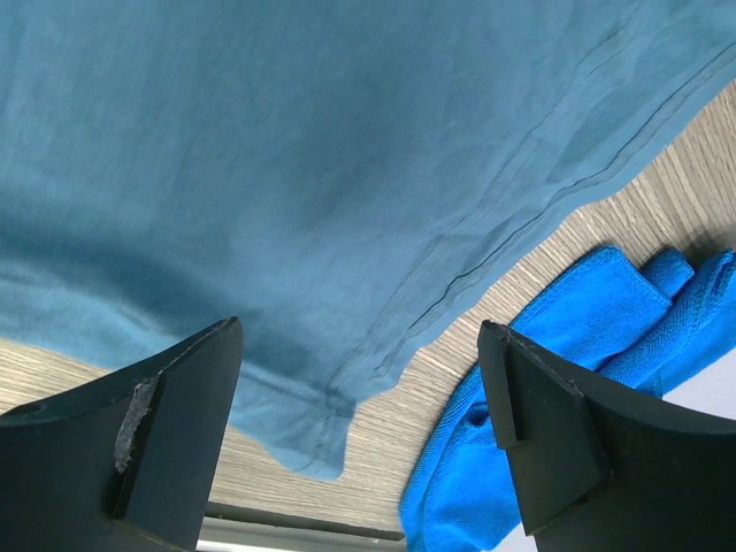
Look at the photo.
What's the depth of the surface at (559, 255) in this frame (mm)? 224
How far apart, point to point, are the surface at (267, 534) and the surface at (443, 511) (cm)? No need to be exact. 13
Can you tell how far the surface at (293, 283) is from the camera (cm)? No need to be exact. 18
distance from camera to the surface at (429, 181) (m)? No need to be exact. 0.17
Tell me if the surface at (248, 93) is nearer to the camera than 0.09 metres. Nope
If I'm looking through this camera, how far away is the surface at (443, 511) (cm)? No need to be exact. 31
